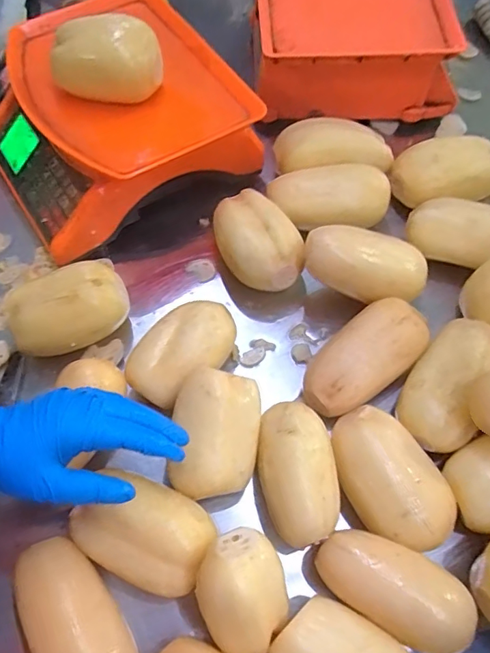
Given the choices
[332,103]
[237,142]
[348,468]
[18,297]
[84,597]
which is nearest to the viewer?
[84,597]

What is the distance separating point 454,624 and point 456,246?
0.377 m

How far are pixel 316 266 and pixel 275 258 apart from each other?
0.148 feet

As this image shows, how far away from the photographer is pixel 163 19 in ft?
2.027

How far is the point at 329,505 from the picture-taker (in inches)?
16.04

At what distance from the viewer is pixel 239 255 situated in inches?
20.85

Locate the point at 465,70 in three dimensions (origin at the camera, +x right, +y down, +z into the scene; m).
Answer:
(0.332, -0.385, 0.789)

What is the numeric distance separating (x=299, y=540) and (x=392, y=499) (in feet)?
0.281

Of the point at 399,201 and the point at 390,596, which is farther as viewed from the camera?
the point at 399,201

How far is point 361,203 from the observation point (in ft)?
1.911

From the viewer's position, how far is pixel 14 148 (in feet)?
1.991

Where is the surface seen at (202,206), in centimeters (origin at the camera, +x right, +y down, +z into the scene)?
(-5.6, -15.2, 63.6)

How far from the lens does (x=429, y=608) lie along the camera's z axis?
0.362 meters

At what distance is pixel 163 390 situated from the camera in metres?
0.459

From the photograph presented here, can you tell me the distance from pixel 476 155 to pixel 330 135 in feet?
0.566

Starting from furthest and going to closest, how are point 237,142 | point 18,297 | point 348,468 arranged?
point 237,142
point 18,297
point 348,468

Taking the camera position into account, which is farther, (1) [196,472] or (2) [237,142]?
(2) [237,142]

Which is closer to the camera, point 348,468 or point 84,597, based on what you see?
point 84,597

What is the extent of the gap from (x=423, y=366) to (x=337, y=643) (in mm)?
256

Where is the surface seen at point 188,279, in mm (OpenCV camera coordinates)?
(-69, -55, 588)

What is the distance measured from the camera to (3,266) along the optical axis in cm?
57.7

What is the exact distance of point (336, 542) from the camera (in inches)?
15.64

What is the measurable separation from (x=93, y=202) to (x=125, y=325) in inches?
5.41
